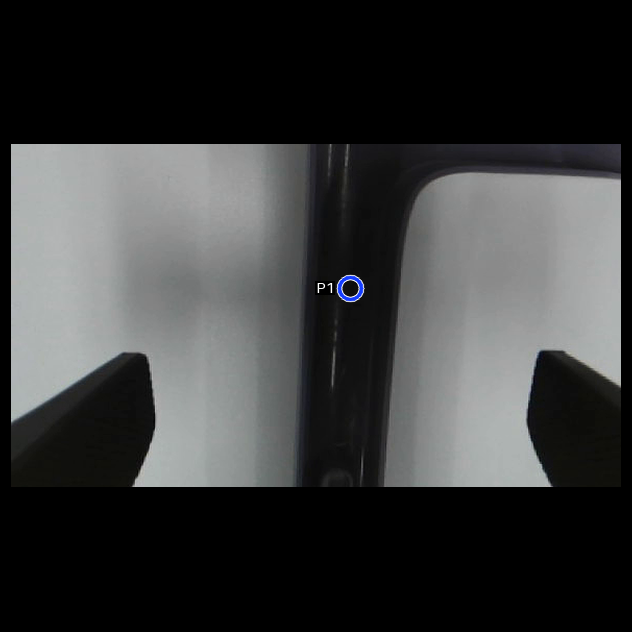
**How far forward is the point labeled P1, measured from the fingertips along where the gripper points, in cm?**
For the fingertips to be even with the point labeled P1, the arm must advance 6.5 centimetres.

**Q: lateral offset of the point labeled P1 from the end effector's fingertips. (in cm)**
Measured sideways from the fingers, the position of the point labeled P1 is 0.4 centimetres to the right.

